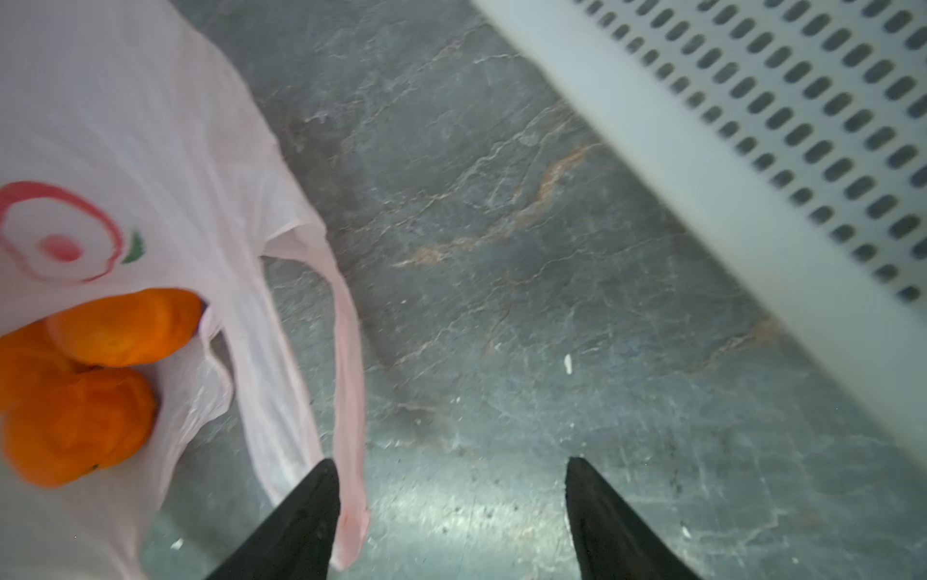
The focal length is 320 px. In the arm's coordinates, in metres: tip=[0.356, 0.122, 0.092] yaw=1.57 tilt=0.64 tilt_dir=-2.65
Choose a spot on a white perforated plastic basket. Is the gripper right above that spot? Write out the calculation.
White perforated plastic basket: at (758, 103)
Going straight down, the gripper lands at: (507, 405)
Error right in the picture ~ 0.113 m
Error up in the picture ~ 0.131 m
Picture right, in the arm's axes = (cos(yaw), sin(yaw)) = (cos(1.57), sin(1.57)) = (0.001, 1.000)
Picture up, in the arm's axes = (-sin(yaw), cos(yaw)) = (-1.000, 0.001)
Move = error right * picture right + error up * picture up = 0.113 * (0.001, 1.000) + 0.131 * (-1.000, 0.001) = (-0.131, 0.113) m
Goal = tip + move = (0.356, 0.122) + (-0.131, 0.113) = (0.225, 0.235) m
Distance to move = sqrt((-0.131)**2 + 0.113**2) = 0.173 m
Lined up (within 0.02 m)? 0.173 >= 0.02, so no
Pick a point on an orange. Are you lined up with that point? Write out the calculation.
Orange: at (78, 427)
Going straight down, the gripper lands at: (507, 405)
Error right in the picture ~ -0.285 m
Error up in the picture ~ -0.027 m
Picture right, in the arm's axes = (cos(yaw), sin(yaw)) = (cos(1.57), sin(1.57)) = (0.001, 1.000)
Picture up, in the arm's axes = (-sin(yaw), cos(yaw)) = (-1.000, 0.001)
Move = error right * picture right + error up * picture up = -0.285 * (0.001, 1.000) + (-0.027) * (-1.000, 0.001) = (0.027, -0.285) m
Goal = tip + move = (0.356, 0.122) + (0.027, -0.285) = (0.383, -0.163) m
Distance to move = sqrt(0.027**2 + (-0.285)**2) = 0.286 m
Lined up (within 0.02 m)? 0.286 >= 0.02, so no
